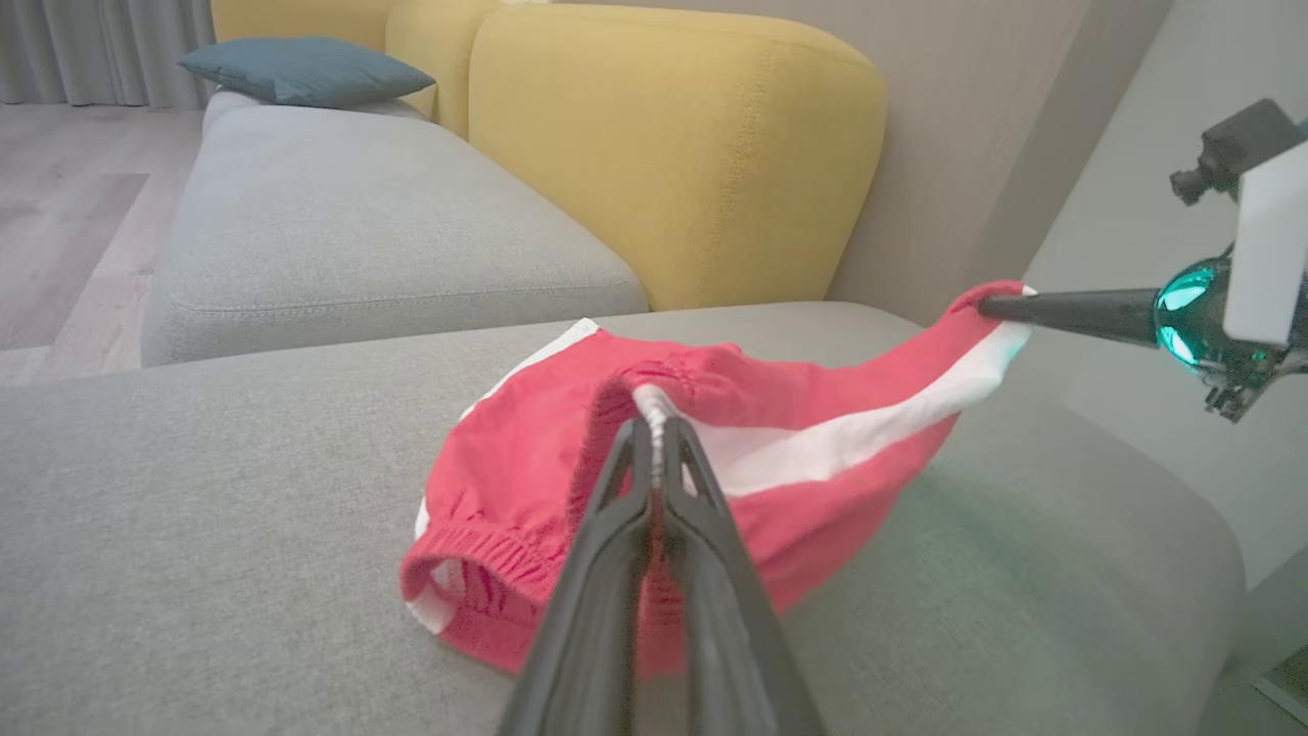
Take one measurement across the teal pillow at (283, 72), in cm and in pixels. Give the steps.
Actual size ≈ 58.4 cm
Opposite edges: (192, 72), (422, 72)
Size in the image = 422 - 192 = 230 px
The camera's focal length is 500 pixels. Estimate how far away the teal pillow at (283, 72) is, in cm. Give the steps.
Depth = focal length · actual size / size in the image = 500 · 58.4 / 230 = 127.0 cm
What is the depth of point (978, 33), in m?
0.635
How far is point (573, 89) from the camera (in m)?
0.882
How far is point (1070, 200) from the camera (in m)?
0.757
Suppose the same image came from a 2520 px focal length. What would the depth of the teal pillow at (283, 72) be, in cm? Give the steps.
Depth = focal length · actual size / size in the image = 2520 · 58.4 / 230 = 639.9 cm
